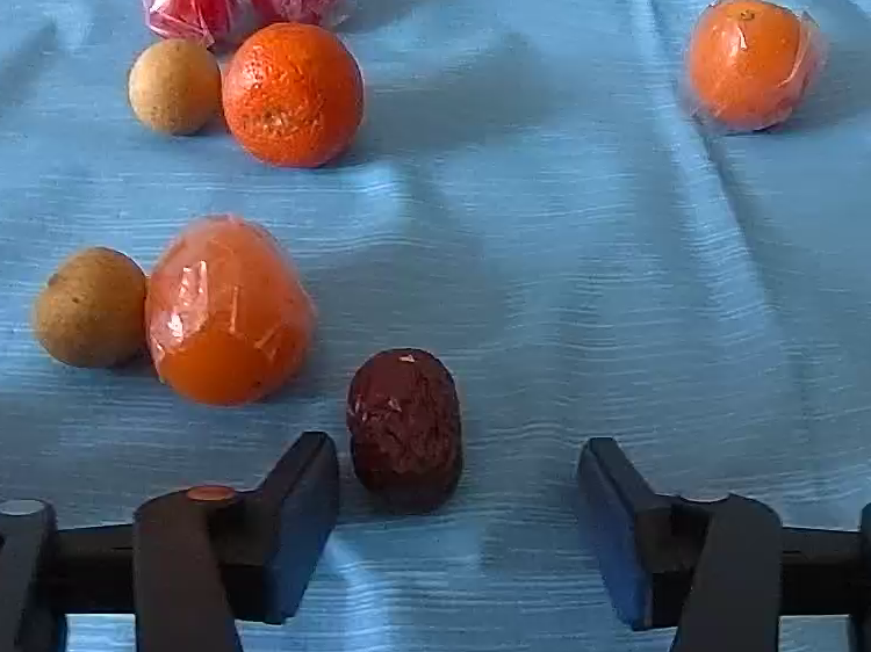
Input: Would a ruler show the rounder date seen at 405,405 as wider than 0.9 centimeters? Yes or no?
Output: yes
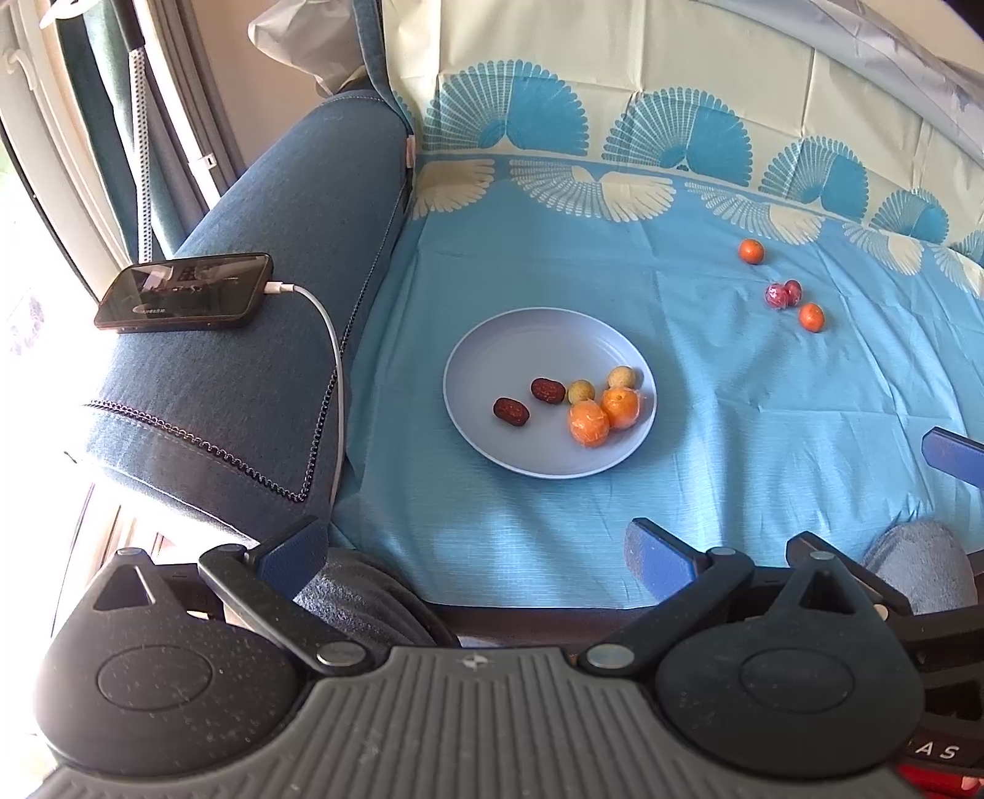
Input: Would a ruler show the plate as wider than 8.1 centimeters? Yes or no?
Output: yes
